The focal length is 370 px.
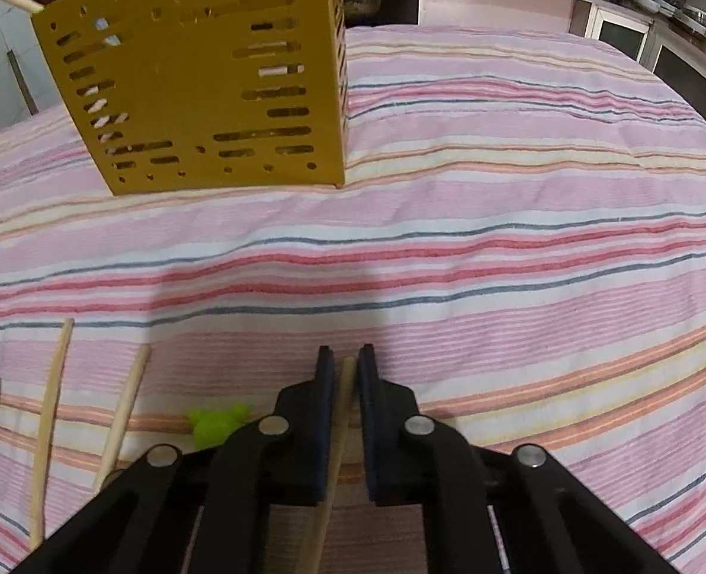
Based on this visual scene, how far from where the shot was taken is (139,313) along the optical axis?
143 millimetres

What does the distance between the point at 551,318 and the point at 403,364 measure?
0.064m

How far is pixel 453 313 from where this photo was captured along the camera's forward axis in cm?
13.8

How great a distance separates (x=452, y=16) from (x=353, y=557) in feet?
3.599

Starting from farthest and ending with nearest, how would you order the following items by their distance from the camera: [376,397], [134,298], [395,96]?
[395,96] > [134,298] > [376,397]

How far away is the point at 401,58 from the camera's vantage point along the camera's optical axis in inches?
9.96

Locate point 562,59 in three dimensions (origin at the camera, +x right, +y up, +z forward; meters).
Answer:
(0.209, 0.217, 0.263)

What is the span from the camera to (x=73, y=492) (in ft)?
0.322

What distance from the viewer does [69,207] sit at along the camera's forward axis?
186mm

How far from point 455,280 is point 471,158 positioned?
0.268ft

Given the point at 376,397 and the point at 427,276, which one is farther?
the point at 427,276

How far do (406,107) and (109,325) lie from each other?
21.4 centimetres

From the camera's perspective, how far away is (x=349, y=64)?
0.249 meters

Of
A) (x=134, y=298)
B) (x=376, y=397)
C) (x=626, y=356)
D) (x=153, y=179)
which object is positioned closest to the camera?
(x=376, y=397)

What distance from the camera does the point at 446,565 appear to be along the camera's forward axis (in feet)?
0.139

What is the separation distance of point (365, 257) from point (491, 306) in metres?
0.056

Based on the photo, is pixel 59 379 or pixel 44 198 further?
pixel 44 198

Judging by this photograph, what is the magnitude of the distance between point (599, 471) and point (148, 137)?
0.254 meters

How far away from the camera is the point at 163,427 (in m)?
0.116

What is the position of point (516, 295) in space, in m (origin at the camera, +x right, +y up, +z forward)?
(0.067, -0.004, 0.140)

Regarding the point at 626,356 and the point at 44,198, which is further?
the point at 44,198

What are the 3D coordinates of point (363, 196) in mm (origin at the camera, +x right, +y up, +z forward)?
(5, 44, 173)

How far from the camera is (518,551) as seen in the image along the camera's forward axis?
0.050m
